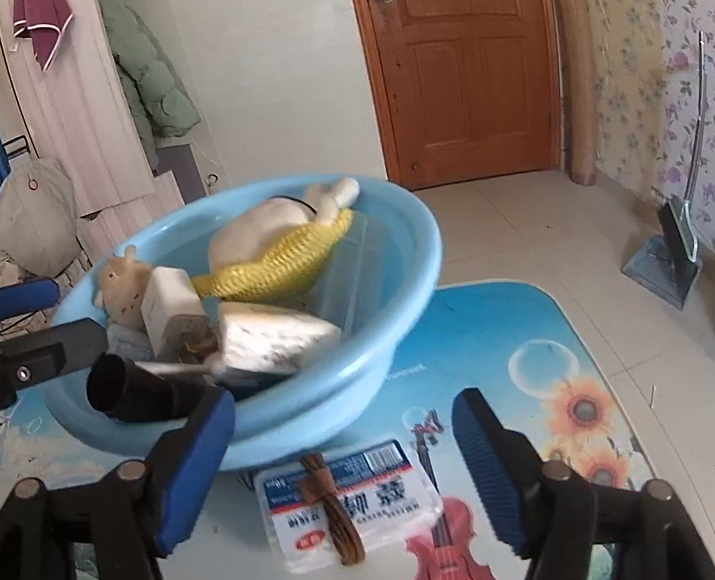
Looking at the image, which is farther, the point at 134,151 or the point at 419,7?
the point at 419,7

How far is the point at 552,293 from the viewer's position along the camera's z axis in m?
1.048

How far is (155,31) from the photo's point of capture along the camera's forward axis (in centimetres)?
111.6

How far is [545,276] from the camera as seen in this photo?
111.5 centimetres

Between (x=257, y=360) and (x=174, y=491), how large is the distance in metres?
0.077

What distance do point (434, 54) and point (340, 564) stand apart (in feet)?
5.391

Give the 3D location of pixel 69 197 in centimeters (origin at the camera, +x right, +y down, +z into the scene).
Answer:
(-75.5, -24.5, 79.2)

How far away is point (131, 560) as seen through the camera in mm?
45

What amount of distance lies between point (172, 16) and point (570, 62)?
1.646 meters

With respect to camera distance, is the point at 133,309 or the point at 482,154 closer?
the point at 133,309

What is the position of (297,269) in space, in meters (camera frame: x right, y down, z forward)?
(-0.033, -0.011, 0.210)

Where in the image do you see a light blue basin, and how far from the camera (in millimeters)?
(399, 319), 148 millimeters

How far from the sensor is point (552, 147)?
162.6 cm

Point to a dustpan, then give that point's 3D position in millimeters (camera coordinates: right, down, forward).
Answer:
(671, 256), at (1011, -107, 943)

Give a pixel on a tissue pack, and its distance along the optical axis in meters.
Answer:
[279,335], 0.144 meters

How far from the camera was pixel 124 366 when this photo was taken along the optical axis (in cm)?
11.9

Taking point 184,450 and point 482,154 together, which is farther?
point 482,154

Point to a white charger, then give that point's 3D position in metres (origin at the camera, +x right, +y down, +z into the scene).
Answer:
(172, 307), at (-0.100, 0.009, 0.192)

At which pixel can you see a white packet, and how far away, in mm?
(348, 502), 153 mm

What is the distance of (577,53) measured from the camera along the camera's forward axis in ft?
3.974

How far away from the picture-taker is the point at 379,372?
20.4 cm

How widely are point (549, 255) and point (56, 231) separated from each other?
1.474m
